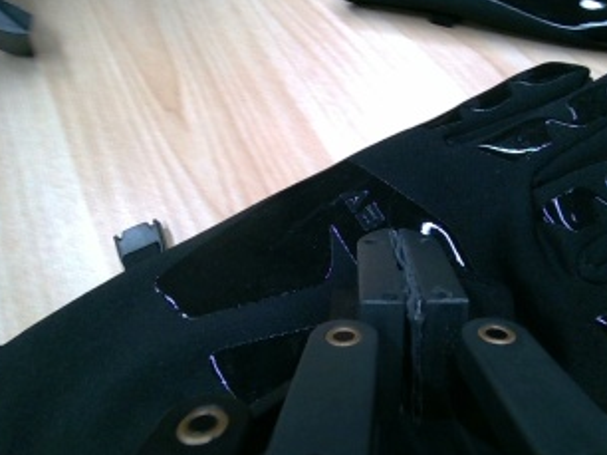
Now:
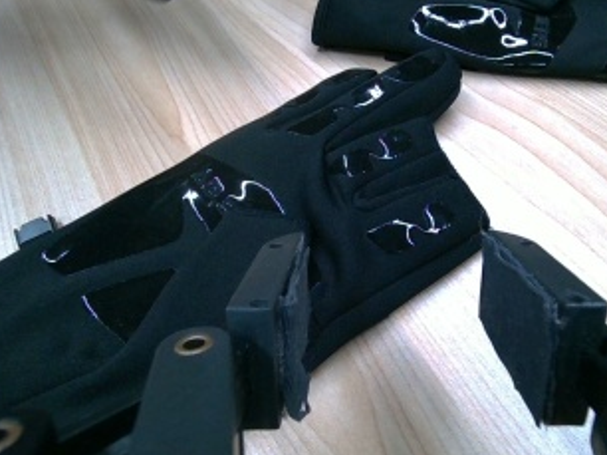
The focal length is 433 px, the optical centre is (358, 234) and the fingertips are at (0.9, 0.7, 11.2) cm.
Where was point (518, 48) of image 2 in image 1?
[601, 15]
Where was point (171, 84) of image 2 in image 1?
[170, 43]
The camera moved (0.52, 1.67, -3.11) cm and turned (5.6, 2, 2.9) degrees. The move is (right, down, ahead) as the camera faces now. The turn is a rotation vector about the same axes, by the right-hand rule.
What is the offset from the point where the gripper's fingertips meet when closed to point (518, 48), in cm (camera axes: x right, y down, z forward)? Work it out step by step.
Match in image 1: (601, 15)
Lens distortion: small
Corrected for the turn = (601, 15) rotated by (-5.6, -2, -2.9) degrees = (562, 58)
Shift in x = 562 − 518 = 44 px
Pixels from centre = 562 − 358 = 204 px
Depth = (focal length × move right − pixels from centre × move ahead) ÷ shift = (433 × 0.52 − 204 × (-3.11)) ÷ 44 = (225.16 − (-634.44)) ÷ 44 = 859.6 ÷ 44 = 19.5 cm
Right of the camera = (x − centre x) × depth ÷ focal length = (518 − 358) × 19.5 ÷ 433 = 7.2 cm
Down from the camera = (y − centre y) × depth ÷ focal length = (48 − 234) × 19.5 ÷ 433 = -8.4 cm
From the fingertips = (right, down, depth) − fingertips = (7.2, -8.4, 19.5) − (0.9, 0.7, 11.2) = (6.3, -9.1, 8.3) cm
Between the fingers? no
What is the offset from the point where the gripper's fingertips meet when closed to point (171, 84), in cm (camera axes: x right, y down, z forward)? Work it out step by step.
Match in image 1: (170, 43)
Lens distortion: small
Corrected for the turn = (170, 43) rotated by (-5.6, -2, -2.9) degrees = (151, 99)
Shift in x = 151 − 171 = -20 px
Pixels from centre = 151 − 358 = -207 px
Depth = (focal length × move right − pixels from centre × move ahead) ÷ shift = (433 × 0.52 − (-207) × (-3.11)) ÷ (-20) = (225.16 − 643.77) ÷ (-20) = -418.61 ÷ (-20) = 20.9 cm
Right of the camera = (x − centre x) × depth ÷ focal length = (171 − 358) × 20.9 ÷ 433 = -9.0 cm
Down from the camera = (y − centre y) × depth ÷ focal length = (84 − 234) × 20.9 ÷ 433 = -7.2 cm
From the fingertips = (right, down, depth) − fingertips = (-9.0, -7.2, 20.9) − (0.9, 0.7, 11.2) = (-9.9, -7.9, 9.7) cm
Between the fingers? no
